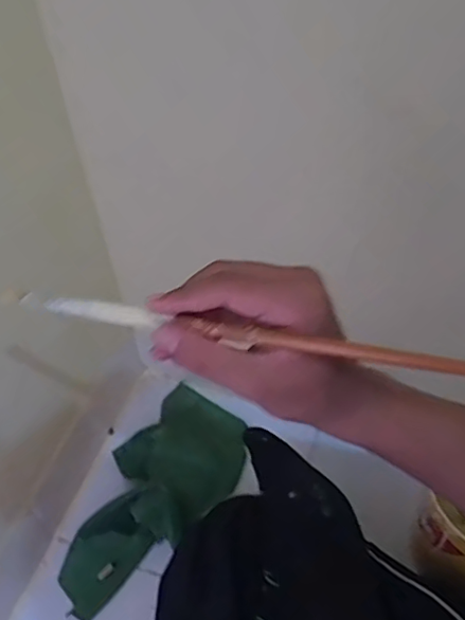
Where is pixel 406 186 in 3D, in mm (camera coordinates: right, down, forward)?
(181, -127, 636)

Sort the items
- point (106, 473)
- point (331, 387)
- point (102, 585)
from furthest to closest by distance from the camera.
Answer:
point (106, 473) → point (102, 585) → point (331, 387)

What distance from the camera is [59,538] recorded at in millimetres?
749

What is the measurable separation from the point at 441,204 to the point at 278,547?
0.372m

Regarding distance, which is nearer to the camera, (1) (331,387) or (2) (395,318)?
(1) (331,387)

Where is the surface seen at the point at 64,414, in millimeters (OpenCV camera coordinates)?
(-190, 119, 705)

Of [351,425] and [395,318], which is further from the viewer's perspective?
[395,318]

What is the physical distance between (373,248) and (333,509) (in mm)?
307

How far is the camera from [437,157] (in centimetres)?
58.8

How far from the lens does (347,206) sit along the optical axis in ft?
2.283

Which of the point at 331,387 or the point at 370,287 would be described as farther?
the point at 370,287

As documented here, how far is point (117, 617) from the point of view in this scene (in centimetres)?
67.6

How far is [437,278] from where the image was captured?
68.6 centimetres

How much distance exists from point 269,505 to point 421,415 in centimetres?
23.9

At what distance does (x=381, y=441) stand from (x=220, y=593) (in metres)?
0.270

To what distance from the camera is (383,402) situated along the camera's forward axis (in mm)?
355

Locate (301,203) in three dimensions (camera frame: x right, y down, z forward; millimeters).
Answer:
(82, -125, 730)

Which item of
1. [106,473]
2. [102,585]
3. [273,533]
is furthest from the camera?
[106,473]

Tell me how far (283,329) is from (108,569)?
50.7cm

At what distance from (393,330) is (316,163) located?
229 millimetres

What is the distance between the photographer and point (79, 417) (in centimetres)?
74.3

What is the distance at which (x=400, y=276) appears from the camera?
2.354ft

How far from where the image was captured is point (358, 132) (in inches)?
24.96
